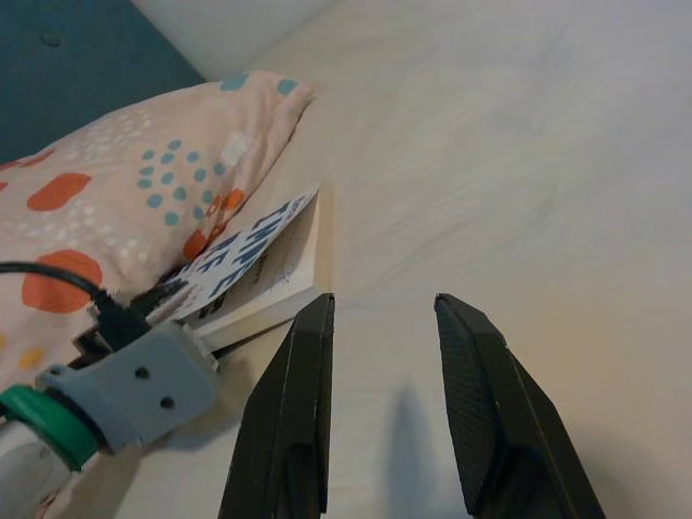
Input: At what distance from the camera does pixel (x=302, y=356) appear?
A. 8.1 centimetres B. 5.4 centimetres C. 12.2 centimetres
Output: A
Input: Pixel (x=141, y=79) is how far from the camera?
A. 84.3 centimetres B. 146.5 centimetres C. 254.7 centimetres
Output: A
Input: Kindly provide the distance between pixel (x=316, y=430) and pixel (x=593, y=202).
A. 18.0 centimetres B. 26.6 centimetres
Output: A
Input: Next: depth of pixel (x=483, y=111) minus depth of pixel (x=671, y=462).
A. 17.9 centimetres B. 10.7 centimetres
Output: A
Input: Report the depth value at pixel (x=593, y=202).
A. 30.3 centimetres B. 19.6 centimetres C. 12.7 centimetres
Output: B
